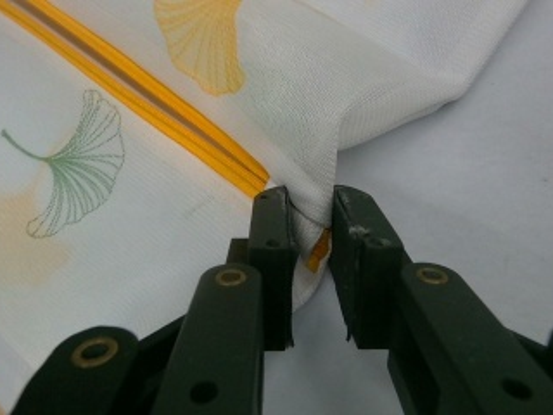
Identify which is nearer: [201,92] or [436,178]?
[436,178]

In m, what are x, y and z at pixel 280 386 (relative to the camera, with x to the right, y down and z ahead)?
(0.001, 0.052, 0.110)

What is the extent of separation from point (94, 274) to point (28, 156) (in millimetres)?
57

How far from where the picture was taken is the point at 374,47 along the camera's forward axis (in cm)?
12.1

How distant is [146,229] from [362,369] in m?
0.082

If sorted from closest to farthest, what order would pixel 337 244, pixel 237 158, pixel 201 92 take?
pixel 337 244, pixel 237 158, pixel 201 92

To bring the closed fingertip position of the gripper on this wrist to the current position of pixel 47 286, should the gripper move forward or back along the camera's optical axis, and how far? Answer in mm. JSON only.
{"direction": "forward", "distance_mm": 23}

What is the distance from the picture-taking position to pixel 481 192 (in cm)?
10.5

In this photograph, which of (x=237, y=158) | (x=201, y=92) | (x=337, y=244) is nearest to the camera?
(x=337, y=244)

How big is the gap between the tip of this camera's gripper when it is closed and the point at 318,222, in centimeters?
1.7

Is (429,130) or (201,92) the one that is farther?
(201,92)

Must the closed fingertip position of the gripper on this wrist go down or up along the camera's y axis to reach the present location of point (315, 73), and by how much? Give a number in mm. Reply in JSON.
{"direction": "up", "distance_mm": 43}

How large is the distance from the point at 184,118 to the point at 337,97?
0.200 feet

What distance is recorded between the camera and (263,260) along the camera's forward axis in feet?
0.243

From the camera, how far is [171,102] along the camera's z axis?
138 mm

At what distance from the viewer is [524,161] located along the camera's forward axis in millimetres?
103

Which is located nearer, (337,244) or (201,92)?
(337,244)

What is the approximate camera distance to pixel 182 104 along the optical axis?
0.137 meters

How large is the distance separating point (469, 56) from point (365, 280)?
0.275 feet

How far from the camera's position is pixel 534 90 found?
0.107 m

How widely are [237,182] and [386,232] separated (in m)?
0.049

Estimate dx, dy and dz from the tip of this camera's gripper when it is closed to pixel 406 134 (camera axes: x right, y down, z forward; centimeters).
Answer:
(2.8, -2.9, 0.1)

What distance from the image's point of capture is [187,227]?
0.111 meters

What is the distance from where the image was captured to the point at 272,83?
4.22 inches

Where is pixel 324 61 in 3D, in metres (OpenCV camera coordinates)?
(0.013, -0.041, 0.104)

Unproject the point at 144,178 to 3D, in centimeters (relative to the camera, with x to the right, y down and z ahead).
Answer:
(-4.7, -1.0, 13.4)

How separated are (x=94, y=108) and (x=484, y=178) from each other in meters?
0.138
